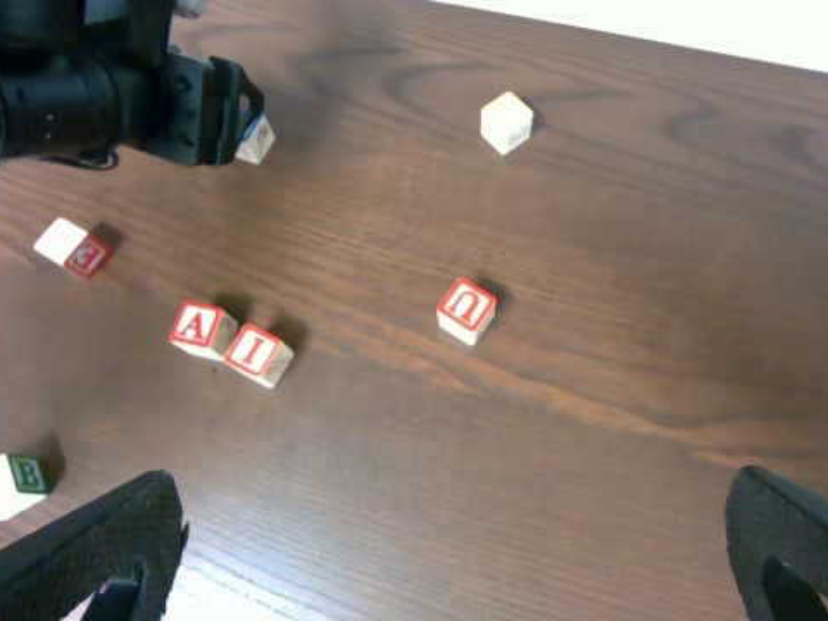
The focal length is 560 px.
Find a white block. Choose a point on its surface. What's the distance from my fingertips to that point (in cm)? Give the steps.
Where the fingertips would meet: at (443, 513), depth ~ 9.5 cm
White block: at (506, 114), depth ~ 43.7 cm
Ahead = object depth - fingertip depth = 43.7 - 9.5 = 34.2 cm
Right of the fingertips ~ 4.8 cm
Down from the fingertips ~ -18.6 cm
Total distance = sqrt(ahead**2 + right**2 + down**2) = sqrt(34.2**2 + 4.8**2 + (-18.6)**2) = 39.2 cm
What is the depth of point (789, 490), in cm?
7.9
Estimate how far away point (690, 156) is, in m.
0.451
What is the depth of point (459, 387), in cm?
39.2
